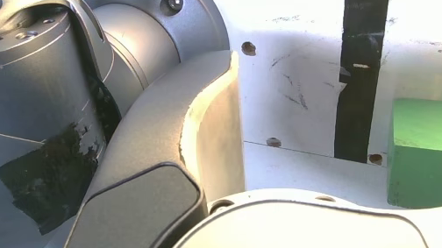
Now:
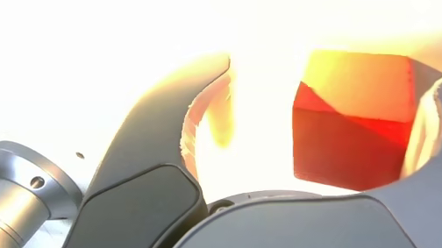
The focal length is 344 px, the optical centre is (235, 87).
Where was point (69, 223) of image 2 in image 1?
hidden
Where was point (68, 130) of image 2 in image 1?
out of view
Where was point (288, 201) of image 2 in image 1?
on the gripper
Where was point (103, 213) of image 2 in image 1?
on the gripper
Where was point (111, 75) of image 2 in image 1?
out of view
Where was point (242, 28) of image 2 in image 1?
out of view
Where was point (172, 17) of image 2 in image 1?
out of view
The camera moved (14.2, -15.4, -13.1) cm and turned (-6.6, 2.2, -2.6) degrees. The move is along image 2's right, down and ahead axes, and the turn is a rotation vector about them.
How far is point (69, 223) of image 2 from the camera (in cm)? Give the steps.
In image 1: hidden, so can't triangulate
Estimated depth ~ 39.7 cm
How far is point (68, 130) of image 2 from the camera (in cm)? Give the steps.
In image 1: out of view, so can't triangulate
Estimated depth ~ 26.8 cm
